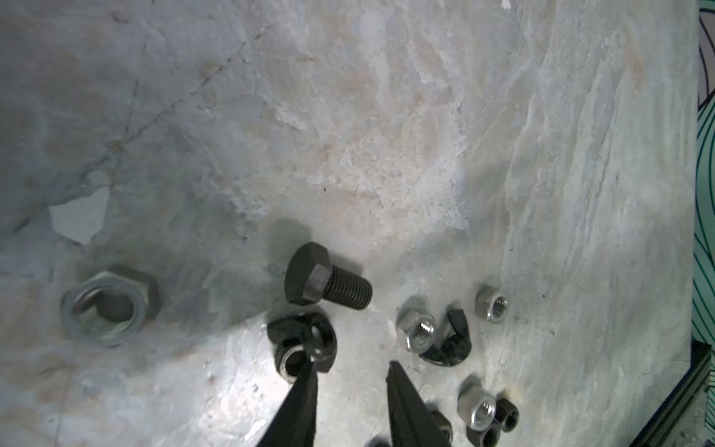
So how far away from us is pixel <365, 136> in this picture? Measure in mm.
131 mm
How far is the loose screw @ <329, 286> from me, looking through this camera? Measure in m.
0.112 m
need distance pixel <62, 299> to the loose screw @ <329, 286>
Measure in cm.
9.7 cm
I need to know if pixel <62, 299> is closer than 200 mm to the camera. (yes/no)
Yes
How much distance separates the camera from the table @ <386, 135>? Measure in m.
0.136 m
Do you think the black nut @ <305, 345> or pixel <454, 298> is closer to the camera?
The black nut @ <305, 345>
